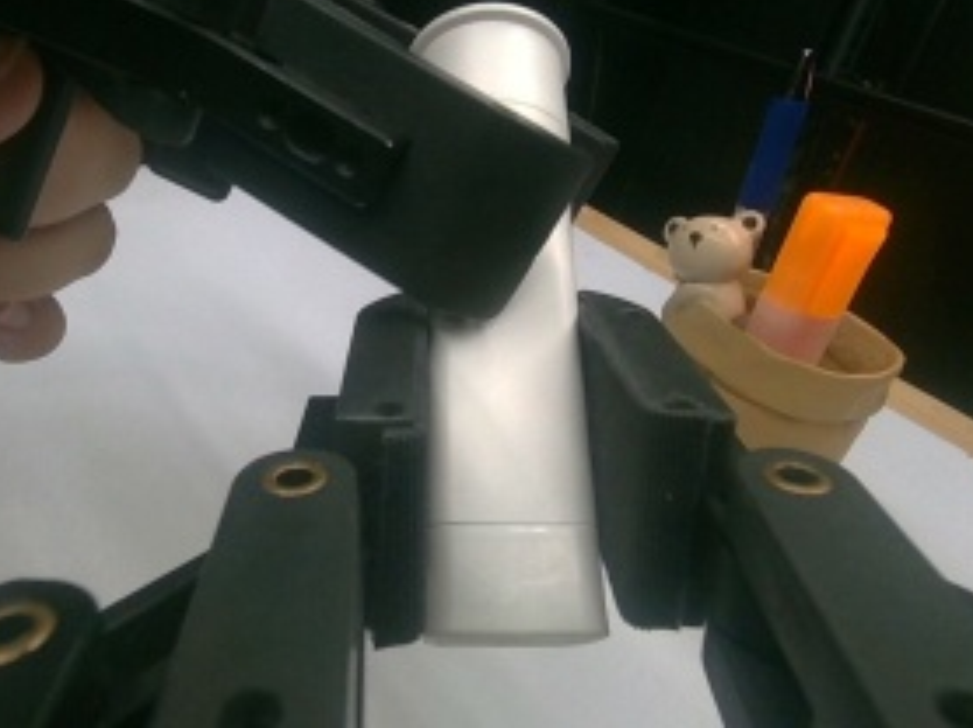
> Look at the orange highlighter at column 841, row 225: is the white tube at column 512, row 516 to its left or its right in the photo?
left
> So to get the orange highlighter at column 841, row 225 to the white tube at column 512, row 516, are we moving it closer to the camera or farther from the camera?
closer
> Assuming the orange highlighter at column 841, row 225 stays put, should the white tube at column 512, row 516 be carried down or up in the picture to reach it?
up
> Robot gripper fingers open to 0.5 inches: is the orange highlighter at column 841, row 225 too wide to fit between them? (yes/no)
yes
